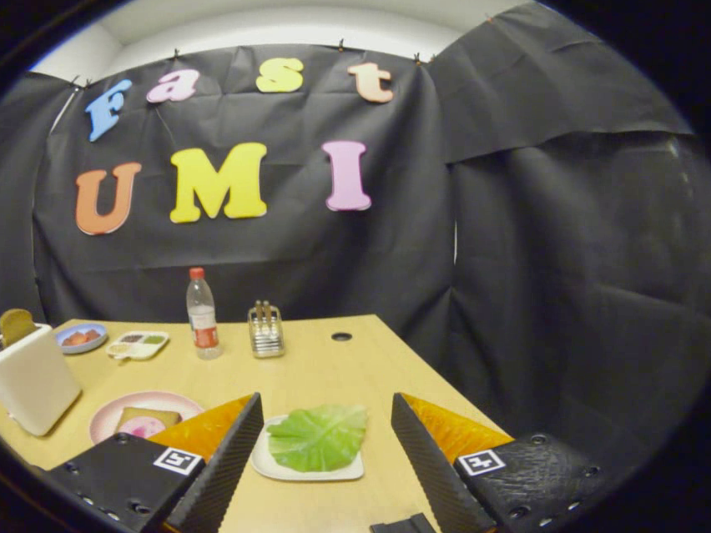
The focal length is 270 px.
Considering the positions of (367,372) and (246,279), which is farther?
(246,279)

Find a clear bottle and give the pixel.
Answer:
[203,314]

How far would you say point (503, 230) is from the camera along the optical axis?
0.759m

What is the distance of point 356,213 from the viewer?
0.967 m

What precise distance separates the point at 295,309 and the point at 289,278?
0.432ft

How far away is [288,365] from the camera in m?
0.533

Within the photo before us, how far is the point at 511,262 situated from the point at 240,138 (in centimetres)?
103.9

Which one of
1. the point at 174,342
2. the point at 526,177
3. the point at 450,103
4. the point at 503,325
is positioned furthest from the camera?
the point at 450,103

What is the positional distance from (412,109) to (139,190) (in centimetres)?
114.0

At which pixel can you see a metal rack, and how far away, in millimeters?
(267, 330), 572 millimeters

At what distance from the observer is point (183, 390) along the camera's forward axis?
371mm

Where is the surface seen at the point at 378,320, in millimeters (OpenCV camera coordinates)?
(75, 199, 847)

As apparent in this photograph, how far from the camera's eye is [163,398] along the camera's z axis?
0.299m

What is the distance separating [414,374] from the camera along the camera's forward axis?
0.503m

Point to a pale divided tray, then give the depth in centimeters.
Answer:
[137,344], 48.6 centimeters

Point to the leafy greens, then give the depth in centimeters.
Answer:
(318, 435), 27.8 centimeters

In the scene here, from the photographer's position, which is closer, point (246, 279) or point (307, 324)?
point (307, 324)

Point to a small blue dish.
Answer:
(81, 338)

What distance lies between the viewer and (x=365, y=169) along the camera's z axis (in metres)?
0.945

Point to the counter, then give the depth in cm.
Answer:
[331,365], 54.4 cm

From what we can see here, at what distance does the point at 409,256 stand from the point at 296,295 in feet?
1.485

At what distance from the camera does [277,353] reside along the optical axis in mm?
560

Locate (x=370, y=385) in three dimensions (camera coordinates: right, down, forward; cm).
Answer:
(3.2, 25.6, 46.0)
